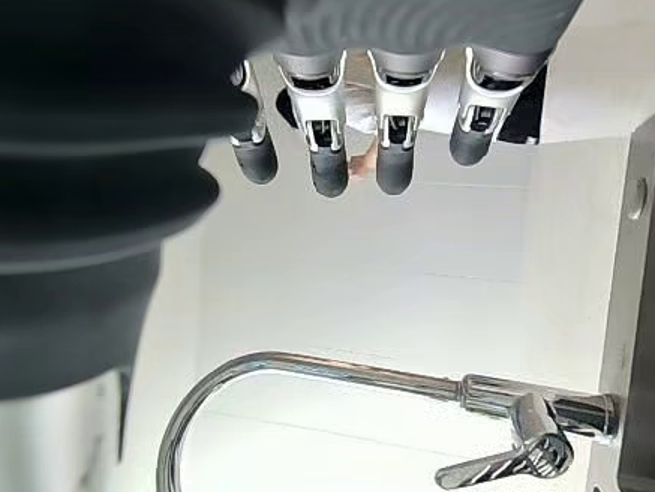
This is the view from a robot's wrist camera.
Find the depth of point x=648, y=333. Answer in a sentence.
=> The camera is 37.7 centimetres from point x=648, y=333.
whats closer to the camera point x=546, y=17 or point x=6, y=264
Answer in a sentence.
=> Point x=6, y=264 is closest.
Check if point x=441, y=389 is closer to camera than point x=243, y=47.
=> no
